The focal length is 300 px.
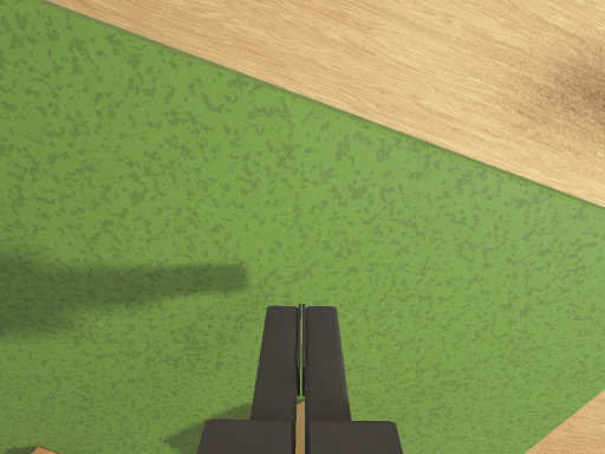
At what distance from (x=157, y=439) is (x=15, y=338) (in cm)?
12.6

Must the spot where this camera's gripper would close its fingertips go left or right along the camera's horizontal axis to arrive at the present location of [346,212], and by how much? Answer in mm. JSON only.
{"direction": "right", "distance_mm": 22}

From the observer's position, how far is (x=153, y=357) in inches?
7.51

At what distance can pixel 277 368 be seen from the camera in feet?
0.33

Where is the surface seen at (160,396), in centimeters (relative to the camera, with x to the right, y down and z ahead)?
(-9.9, 11.8, 20.9)

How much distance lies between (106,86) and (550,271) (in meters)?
0.23

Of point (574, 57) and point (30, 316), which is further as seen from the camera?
point (574, 57)

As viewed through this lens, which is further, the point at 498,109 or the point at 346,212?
the point at 498,109

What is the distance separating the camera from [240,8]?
677 mm

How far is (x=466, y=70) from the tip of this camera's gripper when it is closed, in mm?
849

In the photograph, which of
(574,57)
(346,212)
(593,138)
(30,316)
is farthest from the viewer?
(593,138)

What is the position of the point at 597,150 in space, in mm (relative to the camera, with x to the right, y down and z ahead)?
(828, -214, 844)

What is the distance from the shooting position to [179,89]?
11.9 cm

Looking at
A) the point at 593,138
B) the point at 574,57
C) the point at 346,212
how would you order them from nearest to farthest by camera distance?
the point at 346,212 → the point at 574,57 → the point at 593,138

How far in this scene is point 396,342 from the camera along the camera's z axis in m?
0.19

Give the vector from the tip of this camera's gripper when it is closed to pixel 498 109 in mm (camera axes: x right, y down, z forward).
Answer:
(513, -349, 655)

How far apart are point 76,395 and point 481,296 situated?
272 millimetres

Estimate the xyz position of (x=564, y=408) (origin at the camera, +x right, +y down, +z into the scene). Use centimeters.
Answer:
(19.6, 13.6, 22.5)

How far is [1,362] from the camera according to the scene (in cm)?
19.0

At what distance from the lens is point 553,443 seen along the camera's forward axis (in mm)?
1562

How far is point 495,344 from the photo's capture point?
0.19m

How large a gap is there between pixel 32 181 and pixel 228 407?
184mm

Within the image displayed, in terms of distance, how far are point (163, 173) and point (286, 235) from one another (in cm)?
6.4

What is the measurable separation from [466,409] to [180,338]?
0.694 ft

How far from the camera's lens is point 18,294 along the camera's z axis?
0.543 ft
